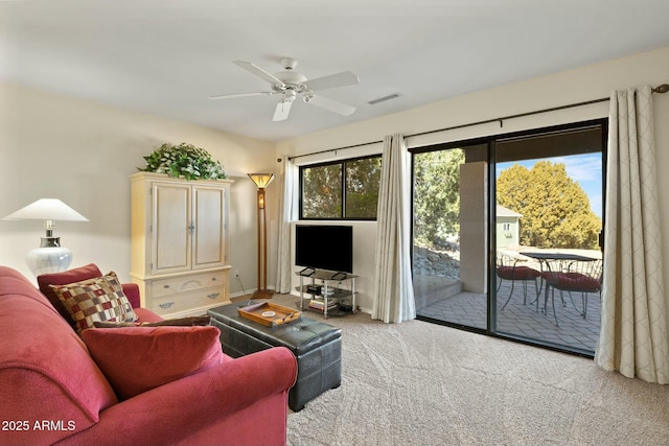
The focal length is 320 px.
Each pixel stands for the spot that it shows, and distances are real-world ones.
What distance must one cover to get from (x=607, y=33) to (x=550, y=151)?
1.04m

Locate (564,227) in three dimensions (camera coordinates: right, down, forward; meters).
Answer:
(2.15, 0.04, 3.02)

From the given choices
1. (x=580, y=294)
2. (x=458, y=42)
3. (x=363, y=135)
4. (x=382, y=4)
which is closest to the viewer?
(x=382, y=4)

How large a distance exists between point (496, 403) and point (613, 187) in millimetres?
1939

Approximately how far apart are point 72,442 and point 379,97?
349 centimetres

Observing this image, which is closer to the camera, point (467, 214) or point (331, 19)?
point (331, 19)

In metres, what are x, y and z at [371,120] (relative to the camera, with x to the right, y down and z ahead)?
(0.49, -1.34, 4.26)

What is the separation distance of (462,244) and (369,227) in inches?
47.1

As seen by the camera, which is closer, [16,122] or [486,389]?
[486,389]

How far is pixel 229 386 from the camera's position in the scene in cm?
121

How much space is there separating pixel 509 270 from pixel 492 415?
1.70m

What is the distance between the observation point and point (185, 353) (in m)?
1.17

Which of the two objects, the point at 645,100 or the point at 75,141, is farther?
the point at 75,141

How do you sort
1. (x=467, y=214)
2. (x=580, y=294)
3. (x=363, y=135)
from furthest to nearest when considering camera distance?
(x=363, y=135), (x=467, y=214), (x=580, y=294)

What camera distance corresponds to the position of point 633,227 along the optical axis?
2.50 m

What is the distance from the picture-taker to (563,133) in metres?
3.01

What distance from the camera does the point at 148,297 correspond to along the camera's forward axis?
368 centimetres

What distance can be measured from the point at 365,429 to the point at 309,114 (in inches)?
134

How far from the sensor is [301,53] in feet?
8.38

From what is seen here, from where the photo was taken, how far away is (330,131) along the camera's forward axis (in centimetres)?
471

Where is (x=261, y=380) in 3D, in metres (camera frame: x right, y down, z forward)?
(-0.29, 0.63, 1.30)

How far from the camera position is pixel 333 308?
420cm

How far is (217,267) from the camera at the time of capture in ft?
14.0
